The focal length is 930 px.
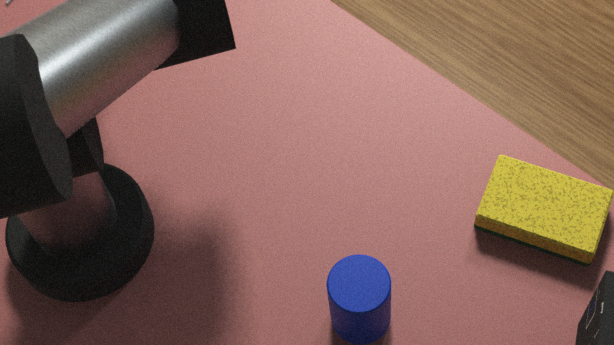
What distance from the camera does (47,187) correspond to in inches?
19.38

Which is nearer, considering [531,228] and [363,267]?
[363,267]

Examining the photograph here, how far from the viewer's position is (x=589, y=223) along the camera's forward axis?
0.788 m

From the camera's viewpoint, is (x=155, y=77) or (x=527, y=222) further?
(x=155, y=77)

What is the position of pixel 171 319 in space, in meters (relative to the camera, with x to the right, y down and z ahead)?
(-0.116, 0.126, 0.800)

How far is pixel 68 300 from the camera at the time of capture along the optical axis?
0.807 m

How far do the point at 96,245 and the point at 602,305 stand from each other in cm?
41.1

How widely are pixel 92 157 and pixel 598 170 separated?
49.18 inches

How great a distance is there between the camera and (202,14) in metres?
0.699

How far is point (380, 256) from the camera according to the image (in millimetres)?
815

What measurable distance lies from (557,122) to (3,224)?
3.878 feet

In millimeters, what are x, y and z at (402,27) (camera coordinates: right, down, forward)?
(195, -295, 1894)

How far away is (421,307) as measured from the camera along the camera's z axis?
2.589 feet

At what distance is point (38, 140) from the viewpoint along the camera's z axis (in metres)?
0.482

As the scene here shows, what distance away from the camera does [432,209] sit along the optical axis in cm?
83.4

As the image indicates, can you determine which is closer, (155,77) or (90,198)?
(90,198)

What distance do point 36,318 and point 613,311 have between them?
0.478m
